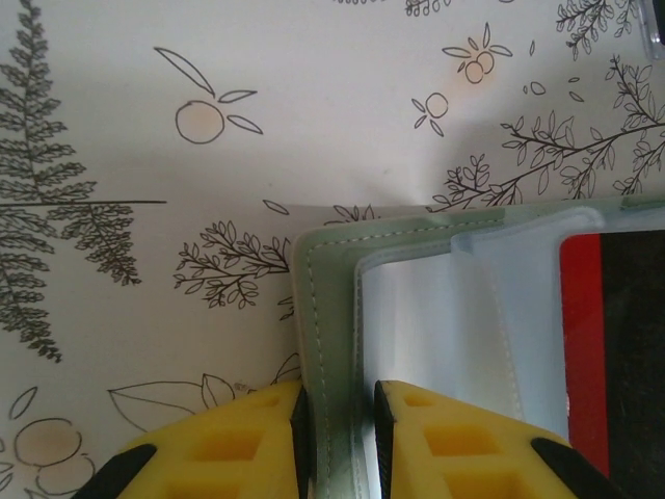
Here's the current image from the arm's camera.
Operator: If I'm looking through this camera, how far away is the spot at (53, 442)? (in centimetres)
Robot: 7.6 cm
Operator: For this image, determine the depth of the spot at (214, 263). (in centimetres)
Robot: 8.1 cm
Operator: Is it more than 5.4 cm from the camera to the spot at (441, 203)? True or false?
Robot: true
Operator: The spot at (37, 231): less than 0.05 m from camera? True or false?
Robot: false
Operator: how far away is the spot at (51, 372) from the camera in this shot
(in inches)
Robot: 2.9 in
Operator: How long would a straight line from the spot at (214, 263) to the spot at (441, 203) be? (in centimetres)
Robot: 5.4 cm
